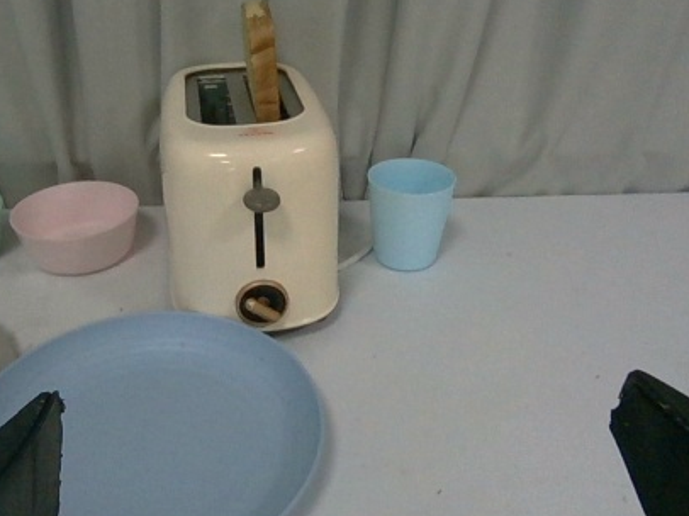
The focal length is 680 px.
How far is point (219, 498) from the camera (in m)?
0.40
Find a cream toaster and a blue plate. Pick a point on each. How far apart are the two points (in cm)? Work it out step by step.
Cream toaster: pixel (250, 189), depth ≈ 46.0 cm
Blue plate: pixel (194, 421), depth ≈ 45.4 cm
Offset across the image ≈ 16.1 cm
Depth offset = 46.0 − 45.4 = 0.6 cm
Straight-line distance = √(offset across the image² + depth offset²) = √(16.1² + 0.6²) = 16.1 cm
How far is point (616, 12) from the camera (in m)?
0.61
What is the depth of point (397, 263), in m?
0.61
